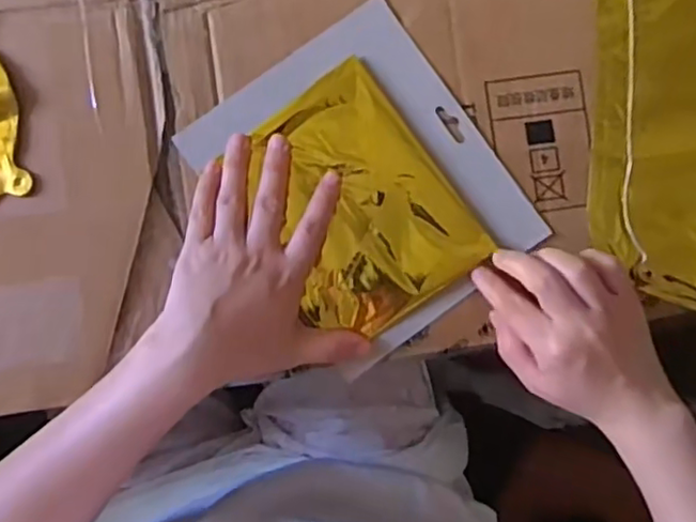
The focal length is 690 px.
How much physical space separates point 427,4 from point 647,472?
0.33 meters

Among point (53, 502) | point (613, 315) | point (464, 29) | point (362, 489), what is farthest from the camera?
point (362, 489)

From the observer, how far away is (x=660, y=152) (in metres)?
0.46

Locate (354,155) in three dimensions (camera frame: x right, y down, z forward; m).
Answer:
(0.004, -0.068, 0.445)

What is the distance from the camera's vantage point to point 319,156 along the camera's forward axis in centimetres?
44.4

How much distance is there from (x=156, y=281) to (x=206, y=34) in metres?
0.16

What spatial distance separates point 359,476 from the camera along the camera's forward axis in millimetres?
538

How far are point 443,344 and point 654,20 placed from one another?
257mm

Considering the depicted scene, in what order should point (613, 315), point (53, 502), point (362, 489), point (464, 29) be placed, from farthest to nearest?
point (362, 489), point (464, 29), point (613, 315), point (53, 502)

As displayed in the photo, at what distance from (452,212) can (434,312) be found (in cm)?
6.7

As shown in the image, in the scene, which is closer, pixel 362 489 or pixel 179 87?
pixel 179 87

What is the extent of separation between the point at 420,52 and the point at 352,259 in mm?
143

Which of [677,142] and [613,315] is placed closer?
[613,315]

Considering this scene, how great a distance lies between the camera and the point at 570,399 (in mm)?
428

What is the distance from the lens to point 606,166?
0.46 m

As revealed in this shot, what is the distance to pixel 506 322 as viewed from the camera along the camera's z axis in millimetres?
432

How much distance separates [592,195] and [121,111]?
0.31 metres

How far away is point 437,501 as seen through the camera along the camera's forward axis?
0.56m

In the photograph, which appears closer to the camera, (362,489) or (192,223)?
(192,223)

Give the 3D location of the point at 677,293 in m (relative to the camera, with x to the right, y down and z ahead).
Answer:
(0.219, 0.022, 0.461)

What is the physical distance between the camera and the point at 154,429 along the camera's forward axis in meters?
0.39

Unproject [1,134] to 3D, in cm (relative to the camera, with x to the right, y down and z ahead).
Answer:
(-21.5, -7.9, 42.9)

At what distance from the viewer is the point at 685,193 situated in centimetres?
46.6
